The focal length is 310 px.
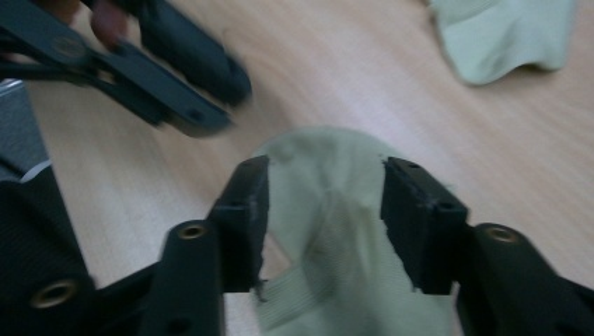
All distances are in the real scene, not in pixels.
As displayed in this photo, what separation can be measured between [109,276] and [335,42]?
17.8 centimetres

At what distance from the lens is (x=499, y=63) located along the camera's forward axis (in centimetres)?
16.7

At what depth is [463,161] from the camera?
155 mm

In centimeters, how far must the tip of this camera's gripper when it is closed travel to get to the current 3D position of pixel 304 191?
4.2

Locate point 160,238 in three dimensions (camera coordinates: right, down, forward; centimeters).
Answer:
(-6.7, 3.5, 14.9)

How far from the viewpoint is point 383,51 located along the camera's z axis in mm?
185

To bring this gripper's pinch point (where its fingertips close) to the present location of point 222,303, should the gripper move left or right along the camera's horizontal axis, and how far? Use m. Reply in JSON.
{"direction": "left", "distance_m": 0.022}

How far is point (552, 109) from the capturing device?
0.534 feet

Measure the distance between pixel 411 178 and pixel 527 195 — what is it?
103mm

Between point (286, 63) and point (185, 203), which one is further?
point (286, 63)

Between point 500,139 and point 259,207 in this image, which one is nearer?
point 259,207

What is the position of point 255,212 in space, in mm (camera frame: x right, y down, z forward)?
(-10, 11, 78)

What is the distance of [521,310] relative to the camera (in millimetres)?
48

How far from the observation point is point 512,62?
0.16 m

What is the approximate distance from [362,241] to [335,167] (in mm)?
39

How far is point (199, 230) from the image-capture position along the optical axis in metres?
0.07

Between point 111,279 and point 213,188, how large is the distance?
0.206 feet

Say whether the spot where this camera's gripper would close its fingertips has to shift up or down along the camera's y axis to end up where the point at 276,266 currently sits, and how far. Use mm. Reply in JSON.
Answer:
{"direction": "down", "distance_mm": 39}

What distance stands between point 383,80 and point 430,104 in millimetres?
30

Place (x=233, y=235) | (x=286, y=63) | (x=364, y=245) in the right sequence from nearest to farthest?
(x=233, y=235)
(x=364, y=245)
(x=286, y=63)

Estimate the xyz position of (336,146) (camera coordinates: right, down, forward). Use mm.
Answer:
(21, -11, 161)

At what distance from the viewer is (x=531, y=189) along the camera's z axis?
0.483ft

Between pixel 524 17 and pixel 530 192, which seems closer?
pixel 530 192

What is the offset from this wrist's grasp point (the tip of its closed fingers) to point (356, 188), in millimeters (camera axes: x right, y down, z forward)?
(21, 4, 37)

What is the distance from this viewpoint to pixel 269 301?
0.443ft

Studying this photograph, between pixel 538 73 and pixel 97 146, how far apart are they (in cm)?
25.3

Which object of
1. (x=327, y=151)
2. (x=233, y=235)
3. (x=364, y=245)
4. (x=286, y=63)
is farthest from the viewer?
(x=286, y=63)
